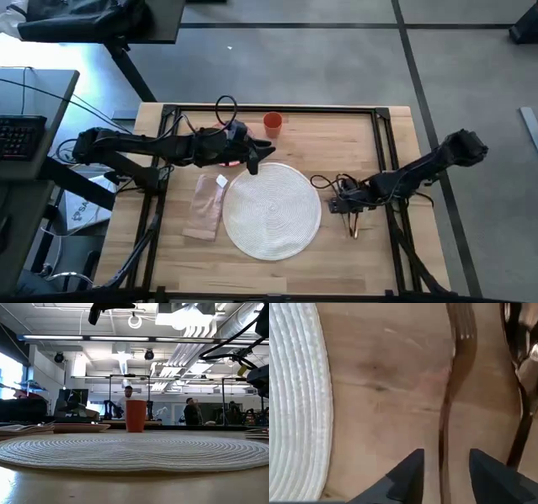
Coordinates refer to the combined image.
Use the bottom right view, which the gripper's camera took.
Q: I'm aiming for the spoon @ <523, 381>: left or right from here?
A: Right
